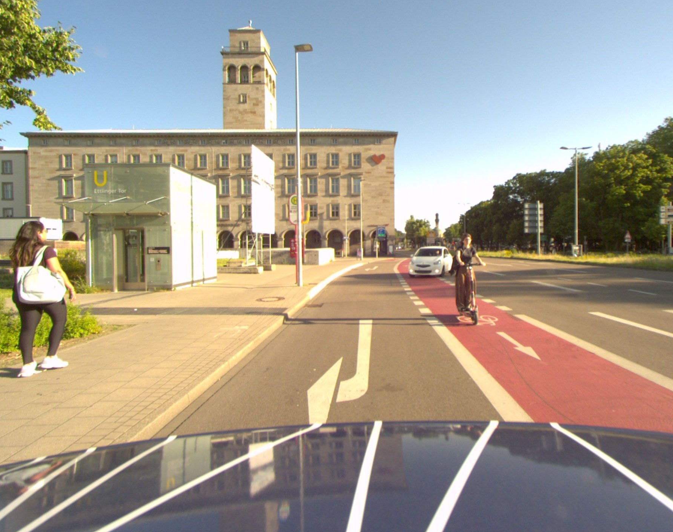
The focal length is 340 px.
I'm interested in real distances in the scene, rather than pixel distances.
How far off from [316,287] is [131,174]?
281 inches

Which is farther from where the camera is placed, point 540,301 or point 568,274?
point 568,274

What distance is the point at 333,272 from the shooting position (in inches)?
777

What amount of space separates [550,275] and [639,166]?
48817 mm

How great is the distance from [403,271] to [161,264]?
541 inches

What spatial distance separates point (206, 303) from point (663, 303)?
39.6 ft

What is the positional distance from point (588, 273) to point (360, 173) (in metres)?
43.4

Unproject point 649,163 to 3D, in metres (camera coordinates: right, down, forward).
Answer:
(46.40, -15.07, 44.70)

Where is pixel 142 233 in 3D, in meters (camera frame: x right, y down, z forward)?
(-6.24, -1.09, 12.11)

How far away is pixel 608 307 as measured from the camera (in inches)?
306

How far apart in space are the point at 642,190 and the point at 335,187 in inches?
1804

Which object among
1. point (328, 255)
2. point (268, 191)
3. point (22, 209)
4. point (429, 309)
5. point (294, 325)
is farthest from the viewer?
point (22, 209)

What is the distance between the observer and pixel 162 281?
12.2 meters

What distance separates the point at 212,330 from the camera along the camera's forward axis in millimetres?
6983

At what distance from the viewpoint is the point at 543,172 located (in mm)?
66643

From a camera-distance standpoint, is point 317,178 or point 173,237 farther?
point 317,178

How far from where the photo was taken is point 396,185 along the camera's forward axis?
54854 millimetres

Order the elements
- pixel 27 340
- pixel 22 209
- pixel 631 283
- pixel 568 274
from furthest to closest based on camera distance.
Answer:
pixel 22 209
pixel 568 274
pixel 631 283
pixel 27 340

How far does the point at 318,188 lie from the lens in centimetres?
5619

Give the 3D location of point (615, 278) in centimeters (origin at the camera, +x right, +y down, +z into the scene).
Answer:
(1141, 56, 1269)

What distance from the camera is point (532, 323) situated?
6.66 metres

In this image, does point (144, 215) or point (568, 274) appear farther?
point (568, 274)

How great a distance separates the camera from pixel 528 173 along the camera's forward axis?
6883 centimetres
